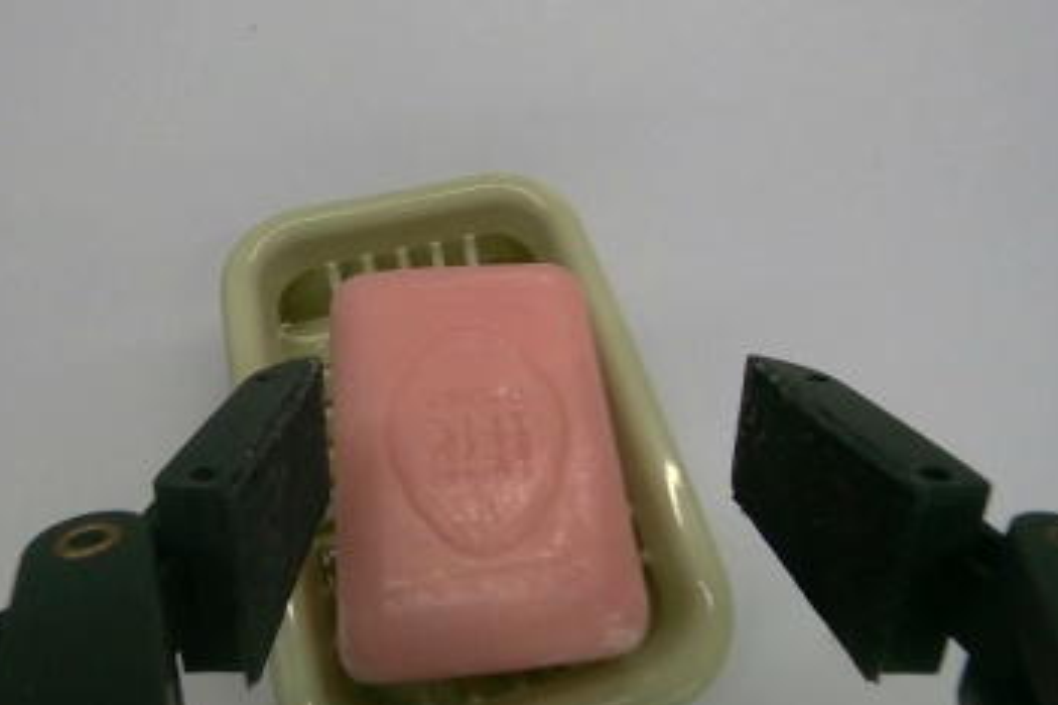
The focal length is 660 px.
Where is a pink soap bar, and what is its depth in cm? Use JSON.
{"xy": [491, 582], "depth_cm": 11.0}
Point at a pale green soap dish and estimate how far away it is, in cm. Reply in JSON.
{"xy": [482, 219], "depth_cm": 16.4}
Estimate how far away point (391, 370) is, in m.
0.125
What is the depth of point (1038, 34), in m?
0.236
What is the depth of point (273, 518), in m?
0.076
